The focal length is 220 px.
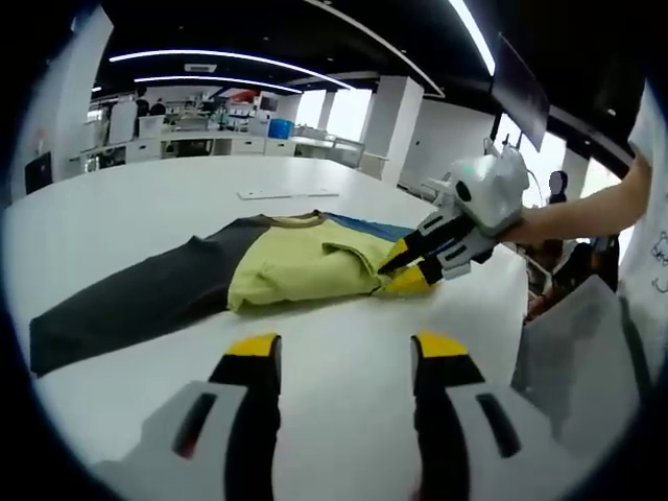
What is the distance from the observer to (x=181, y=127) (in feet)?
8.747

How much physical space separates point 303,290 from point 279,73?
7.197 m

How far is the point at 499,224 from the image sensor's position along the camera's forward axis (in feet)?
0.580

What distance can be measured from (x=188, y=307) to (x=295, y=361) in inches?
4.73

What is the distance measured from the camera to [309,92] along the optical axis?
19.474 feet

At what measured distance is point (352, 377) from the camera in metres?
0.167

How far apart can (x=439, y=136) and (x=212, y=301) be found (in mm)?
5610

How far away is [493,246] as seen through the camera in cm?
19.8

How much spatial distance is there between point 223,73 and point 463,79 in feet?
20.637

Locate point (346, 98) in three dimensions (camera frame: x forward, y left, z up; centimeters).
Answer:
(537.6, -7.1, 420.7)

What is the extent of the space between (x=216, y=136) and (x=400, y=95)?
372.8 cm

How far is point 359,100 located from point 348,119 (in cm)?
65.2

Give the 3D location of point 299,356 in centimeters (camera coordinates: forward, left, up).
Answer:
(17.4, 3.9, -10.0)

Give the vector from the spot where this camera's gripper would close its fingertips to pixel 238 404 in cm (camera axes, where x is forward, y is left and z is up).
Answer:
(-7.4, 3.1, 0.0)

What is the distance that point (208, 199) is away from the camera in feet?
1.352

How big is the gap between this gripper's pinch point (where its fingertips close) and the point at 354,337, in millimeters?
97

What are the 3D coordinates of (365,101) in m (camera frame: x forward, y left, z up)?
(5.023, -0.601, 3.832)

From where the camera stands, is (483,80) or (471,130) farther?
(471,130)

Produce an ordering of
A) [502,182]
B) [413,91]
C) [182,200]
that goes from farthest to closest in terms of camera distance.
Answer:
[413,91], [182,200], [502,182]

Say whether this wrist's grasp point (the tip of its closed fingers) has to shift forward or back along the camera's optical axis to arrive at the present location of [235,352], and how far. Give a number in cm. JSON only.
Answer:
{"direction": "back", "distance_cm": 4.0}

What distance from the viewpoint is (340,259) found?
264 mm

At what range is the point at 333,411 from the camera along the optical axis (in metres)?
0.134

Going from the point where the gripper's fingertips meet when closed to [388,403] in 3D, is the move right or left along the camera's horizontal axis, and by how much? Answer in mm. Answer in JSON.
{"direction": "right", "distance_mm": 41}

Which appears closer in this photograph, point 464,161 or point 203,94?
point 464,161

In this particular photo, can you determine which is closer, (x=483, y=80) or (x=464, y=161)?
(x=464, y=161)

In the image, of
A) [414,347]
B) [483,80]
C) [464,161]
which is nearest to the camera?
[414,347]

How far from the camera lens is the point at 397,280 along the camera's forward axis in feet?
0.893
